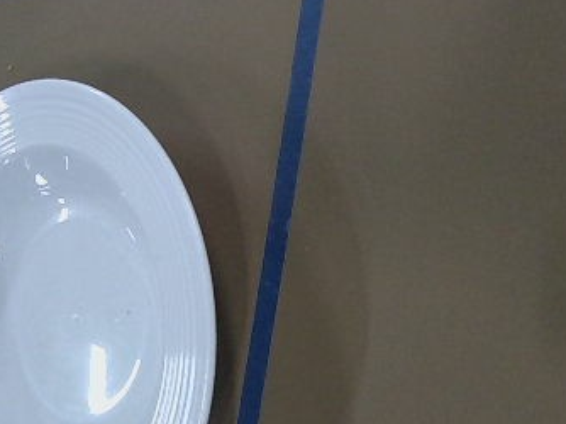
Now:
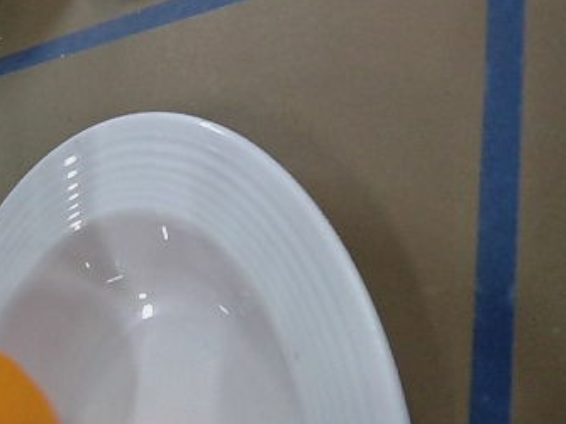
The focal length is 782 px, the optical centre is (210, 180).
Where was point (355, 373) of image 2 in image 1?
[189, 271]
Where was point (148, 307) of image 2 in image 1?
[65, 209]
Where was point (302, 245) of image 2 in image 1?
[165, 191]
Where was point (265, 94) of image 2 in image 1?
[154, 64]
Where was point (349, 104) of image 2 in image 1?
[209, 85]
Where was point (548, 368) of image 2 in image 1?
[301, 269]
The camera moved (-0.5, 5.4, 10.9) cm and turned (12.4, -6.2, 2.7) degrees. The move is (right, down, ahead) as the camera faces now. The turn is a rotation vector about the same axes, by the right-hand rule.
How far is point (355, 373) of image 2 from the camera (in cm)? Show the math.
Same point in image 1: (189, 271)
Lens distortion: small
Corrected for the turn = (189, 271) rotated by (-12.4, 6.2, -2.7) degrees = (284, 449)
Disparity in y = 449 - 373 = 76 px
Pixels from centre = 449 - 180 = 269 px
Depth = (focal length · move down - pixels from centre · move ahead) / disparity = (782 · 5.4 - 269 · 10.9) / 76 = (4222.8 - 2932.1) / 76 = 1290.7 / 76 = 17.0 cm
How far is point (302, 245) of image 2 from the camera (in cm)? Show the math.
Same point in image 1: (165, 191)
Lens distortion: small
Corrected for the turn = (165, 191) rotated by (-12.4, 6.2, -2.7) degrees = (255, 364)
Disparity in y = 364 - 245 = 119 px
Pixels from centre = 364 - 180 = 184 px
Depth = (focal length · move down - pixels from centre · move ahead) / disparity = (782 · 5.4 - 184 · 10.9) / 119 = (4222.8 - 2005.6) / 119 = 2217.2 / 119 = 18.6 cm
